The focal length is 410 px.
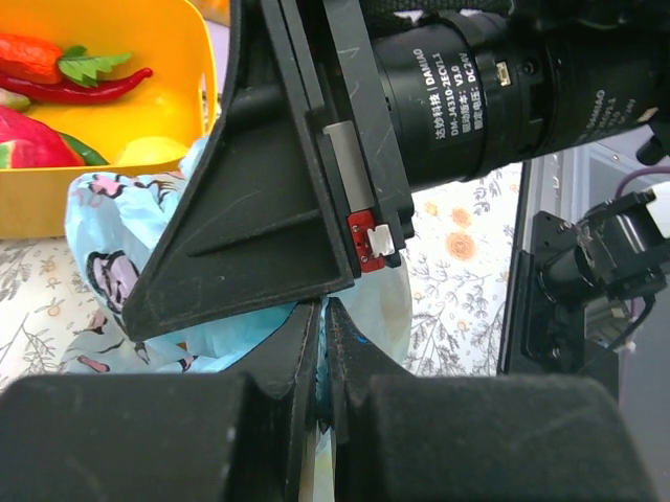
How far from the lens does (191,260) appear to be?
0.445 ft

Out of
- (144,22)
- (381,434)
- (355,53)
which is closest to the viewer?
(381,434)

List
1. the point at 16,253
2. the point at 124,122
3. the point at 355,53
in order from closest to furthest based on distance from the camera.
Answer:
the point at 355,53
the point at 16,253
the point at 124,122

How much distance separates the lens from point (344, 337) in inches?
3.97

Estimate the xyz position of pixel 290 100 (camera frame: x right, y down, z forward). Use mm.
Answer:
(-10, -43, 114)

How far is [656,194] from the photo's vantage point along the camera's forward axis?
340 millimetres

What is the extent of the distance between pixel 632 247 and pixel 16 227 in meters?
0.514

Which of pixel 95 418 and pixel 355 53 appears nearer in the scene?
pixel 95 418

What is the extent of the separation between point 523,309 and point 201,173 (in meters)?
0.415

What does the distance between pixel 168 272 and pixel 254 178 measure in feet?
0.142

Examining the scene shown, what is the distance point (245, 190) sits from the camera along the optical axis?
0.131m

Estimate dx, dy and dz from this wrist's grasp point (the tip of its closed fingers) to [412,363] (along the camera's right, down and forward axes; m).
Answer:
(0.084, 0.087, 0.245)

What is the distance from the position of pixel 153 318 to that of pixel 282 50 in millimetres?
94

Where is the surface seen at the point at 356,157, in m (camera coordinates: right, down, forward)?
(0.009, -0.029, 0.123)

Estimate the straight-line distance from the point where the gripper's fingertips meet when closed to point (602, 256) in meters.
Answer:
0.336

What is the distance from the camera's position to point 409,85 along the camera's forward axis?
0.407 feet

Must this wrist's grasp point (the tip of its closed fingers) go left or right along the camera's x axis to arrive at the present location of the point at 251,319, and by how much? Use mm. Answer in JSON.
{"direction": "left", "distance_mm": 26}

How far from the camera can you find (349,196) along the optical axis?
0.126m

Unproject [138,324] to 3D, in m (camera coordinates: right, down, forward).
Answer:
(-0.063, 0.024, 0.138)

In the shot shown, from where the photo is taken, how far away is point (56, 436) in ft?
0.100

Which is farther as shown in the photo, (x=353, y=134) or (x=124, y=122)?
(x=124, y=122)

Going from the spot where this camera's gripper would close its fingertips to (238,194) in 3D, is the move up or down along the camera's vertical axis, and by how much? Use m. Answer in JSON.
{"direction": "up", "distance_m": 0.037}

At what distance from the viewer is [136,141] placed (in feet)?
1.139

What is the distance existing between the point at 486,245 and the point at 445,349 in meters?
0.145

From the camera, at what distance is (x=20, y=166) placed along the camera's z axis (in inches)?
11.83

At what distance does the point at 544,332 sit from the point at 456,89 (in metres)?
0.391
